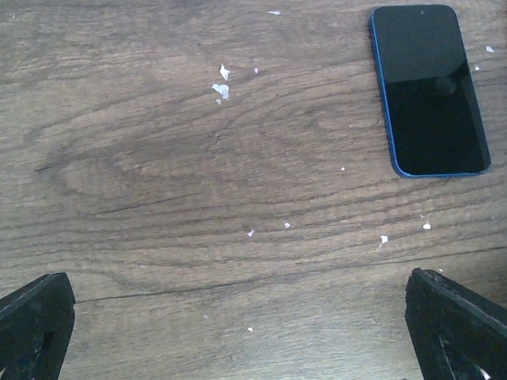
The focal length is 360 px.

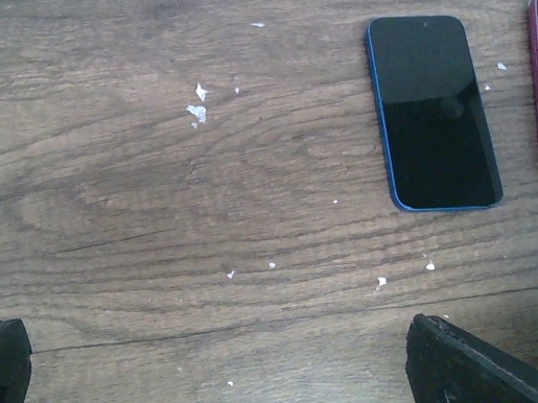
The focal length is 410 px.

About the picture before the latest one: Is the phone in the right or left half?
right
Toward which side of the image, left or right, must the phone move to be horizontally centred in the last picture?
left
